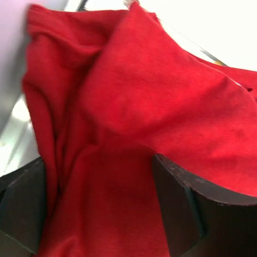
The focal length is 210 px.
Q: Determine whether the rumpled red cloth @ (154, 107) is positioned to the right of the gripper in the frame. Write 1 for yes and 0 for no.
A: 1
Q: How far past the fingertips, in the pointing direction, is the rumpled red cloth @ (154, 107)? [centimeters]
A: 1.8 centimetres
